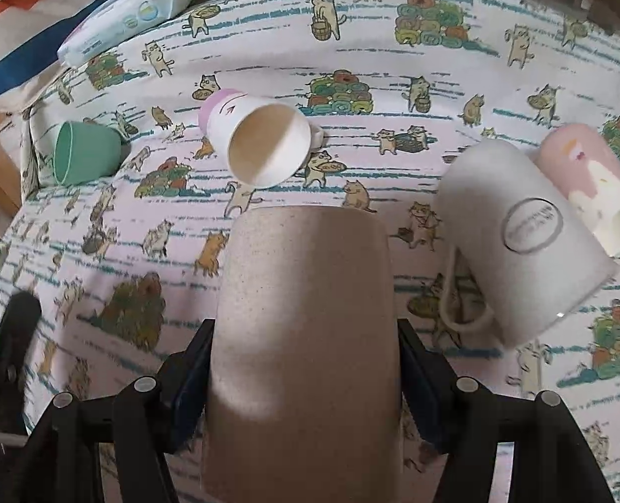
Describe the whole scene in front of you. Several cups and mugs in white, green, pink and beige are spread over a pale cloth patterned with cartoon animals and blue-green lines. A beige cup is in the foreground between two black gripper fingers. At the top left there is a pale packet near some striped fabric.
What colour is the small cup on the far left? It is green.
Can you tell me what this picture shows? It shows a beige cup between my black gripper fingers, with several other cups and mugs lying on a cloth printed with cartoon animals.
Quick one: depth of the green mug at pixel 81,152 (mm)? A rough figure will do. 305
